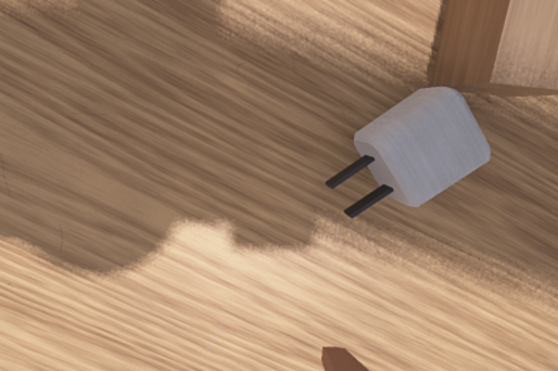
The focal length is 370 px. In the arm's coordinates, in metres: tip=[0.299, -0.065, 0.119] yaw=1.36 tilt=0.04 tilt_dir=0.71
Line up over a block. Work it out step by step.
Block: at (506, 48)
Where the gripper would land: (167, 255)
Offset right in the image ≈ 0.097 m
Offset up in the image ≈ 0.074 m
Image right, in the arm's axes = (cos(yaw), sin(yaw)) = (cos(1.36), sin(1.36)) = (0.209, 0.978)
Image up, in the arm's axes = (-sin(yaw), cos(yaw)) = (-0.978, 0.209)
Move = offset right × image right + offset up × image up = 0.097 × (0.209, 0.978) + 0.074 × (-0.978, 0.209) = (-0.052, 0.110) m
Target = tip + move = (0.299, -0.065) + (-0.052, 0.110) = (0.247, 0.045) m
Length of the move = √((-0.052)² + 0.110²) = 0.122 m
Lined up before moving (within 0.02 m)? 0.122 ≥ 0.02, so no
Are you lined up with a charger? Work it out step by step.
Charger: at (417, 149)
Where the gripper would land: (167, 255)
Offset right in the image ≈ 0.079 m
Offset up in the image ≈ 0.046 m
Image right, in the arm's axes = (cos(yaw), sin(yaw)) = (cos(1.36), sin(1.36)) = (0.209, 0.978)
Image up, in the arm's axes = (-sin(yaw), cos(yaw)) = (-0.978, 0.209)
Move = offset right × image right + offset up × image up = 0.079 × (0.209, 0.978) + 0.046 × (-0.978, 0.209) = (-0.028, 0.087) m
Target = tip + move = (0.299, -0.065) + (-0.028, 0.087) = (0.271, 0.022) m
Length of the move = √((-0.028)² + 0.087²) = 0.091 m
Lined up (within 0.02 m)? 0.091 ≥ 0.02, so no
